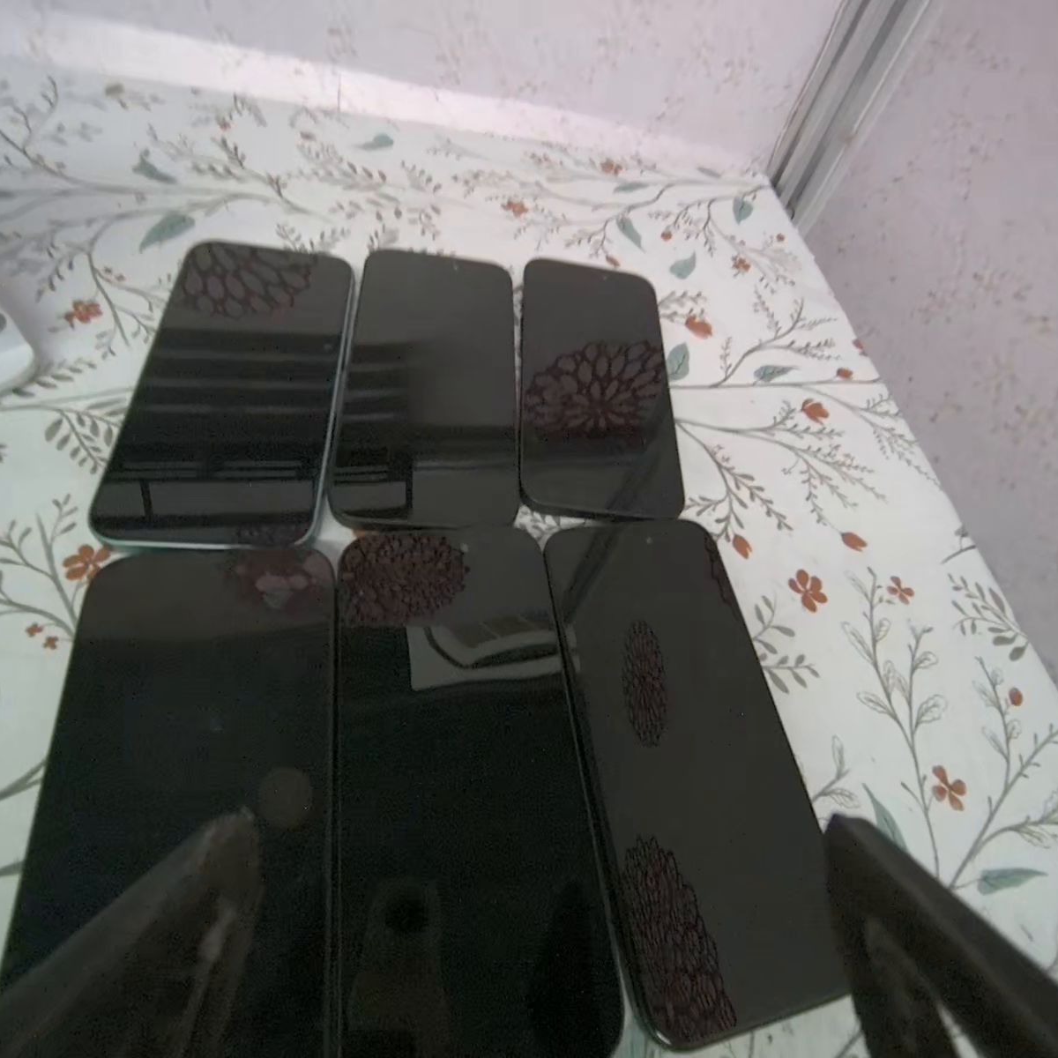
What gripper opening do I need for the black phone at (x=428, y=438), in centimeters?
Looks like 7 cm.
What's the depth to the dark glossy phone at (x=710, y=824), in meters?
It's about 0.18 m away.
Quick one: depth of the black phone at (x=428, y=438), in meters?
0.24 m from the camera.
